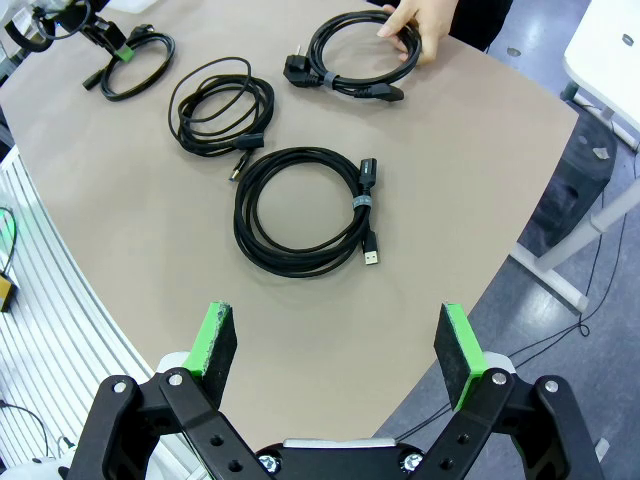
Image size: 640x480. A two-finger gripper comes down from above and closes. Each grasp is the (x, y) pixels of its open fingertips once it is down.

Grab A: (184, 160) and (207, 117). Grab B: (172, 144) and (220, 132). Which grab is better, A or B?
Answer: A

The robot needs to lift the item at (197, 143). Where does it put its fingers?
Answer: [[218, 162], [233, 128]]

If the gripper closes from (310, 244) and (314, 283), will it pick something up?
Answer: Yes

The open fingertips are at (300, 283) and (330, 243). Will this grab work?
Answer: No

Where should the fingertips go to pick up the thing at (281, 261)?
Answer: [[271, 281], [279, 232]]

